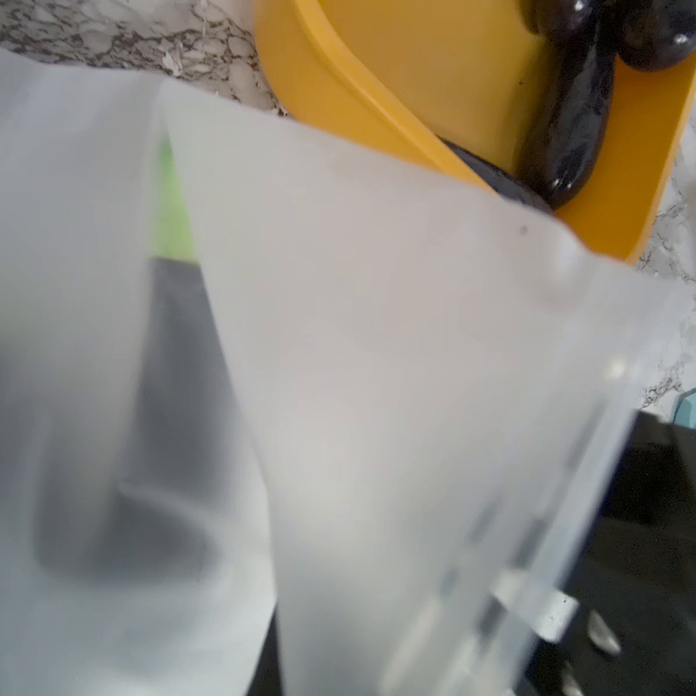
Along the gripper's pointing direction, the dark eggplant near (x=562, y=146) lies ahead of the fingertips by 8.0in.
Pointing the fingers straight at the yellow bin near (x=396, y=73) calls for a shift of 2.1in to the right and 4.8in up.
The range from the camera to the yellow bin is 8.8in.
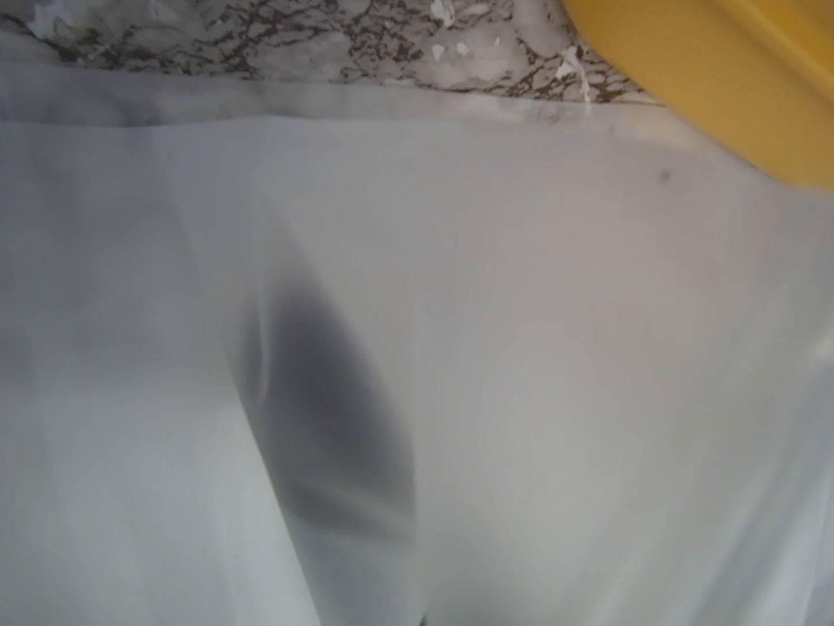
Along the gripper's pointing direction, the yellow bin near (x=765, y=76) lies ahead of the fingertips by 3.5in.
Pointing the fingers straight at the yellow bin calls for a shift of 4.0in to the right and 4.1in up.
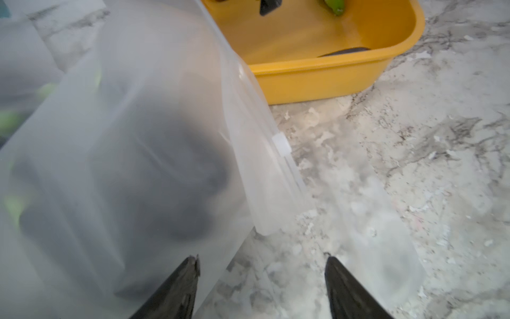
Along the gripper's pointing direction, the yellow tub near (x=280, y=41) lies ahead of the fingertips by 9.9in.
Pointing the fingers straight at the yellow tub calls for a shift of 1.4in to the right and 4.7in up.
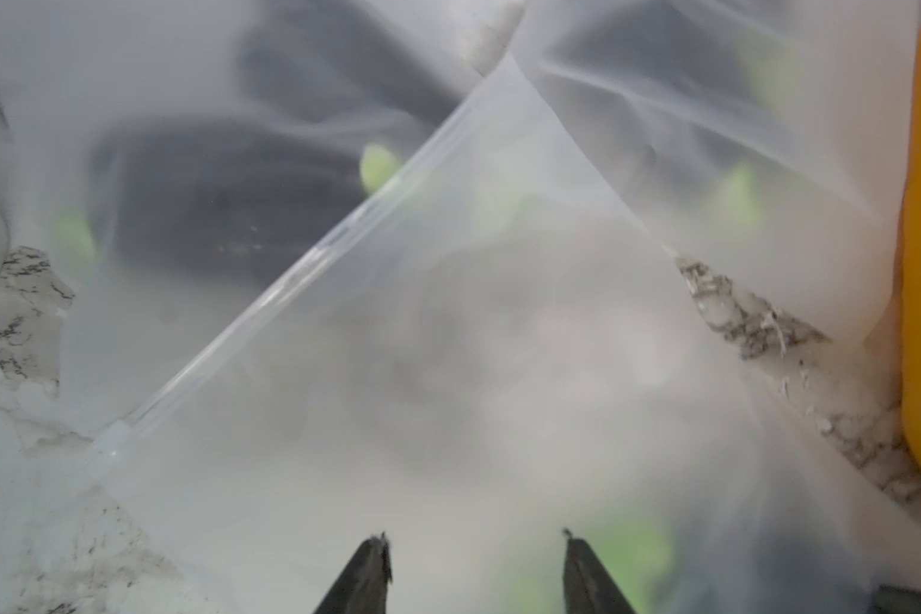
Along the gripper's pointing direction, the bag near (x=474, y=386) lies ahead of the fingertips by 4.3in.
